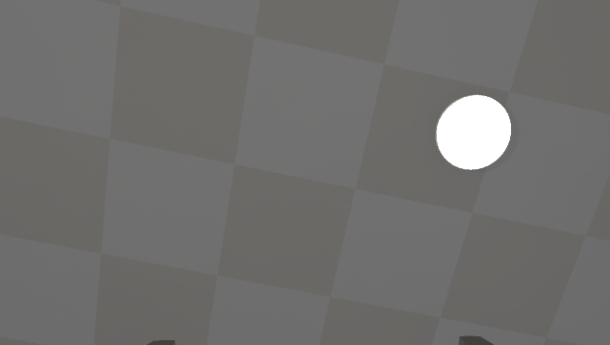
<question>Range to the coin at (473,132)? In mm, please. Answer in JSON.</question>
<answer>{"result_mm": 126}</answer>
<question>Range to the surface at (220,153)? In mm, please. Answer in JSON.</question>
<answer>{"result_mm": 135}</answer>
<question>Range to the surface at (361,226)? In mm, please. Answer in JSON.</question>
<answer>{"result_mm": 137}</answer>
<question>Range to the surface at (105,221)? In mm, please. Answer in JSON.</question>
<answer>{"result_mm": 142}</answer>
